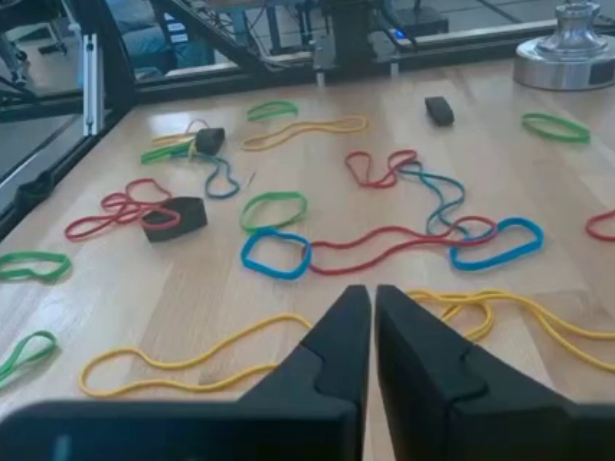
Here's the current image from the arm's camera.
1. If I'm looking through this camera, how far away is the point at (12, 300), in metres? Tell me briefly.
The range from the camera to the point at (12, 300) is 0.358 m.
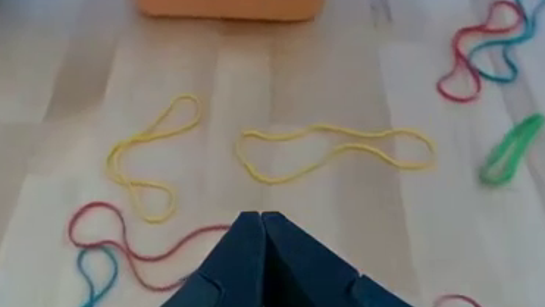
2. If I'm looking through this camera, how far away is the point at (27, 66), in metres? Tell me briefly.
The range from the camera to the point at (27, 66) is 0.400 m.
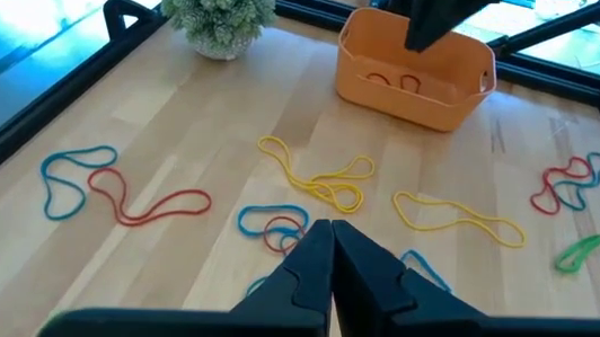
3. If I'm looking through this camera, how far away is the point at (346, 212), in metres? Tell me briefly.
The range from the camera to the point at (346, 212) is 0.394 m.
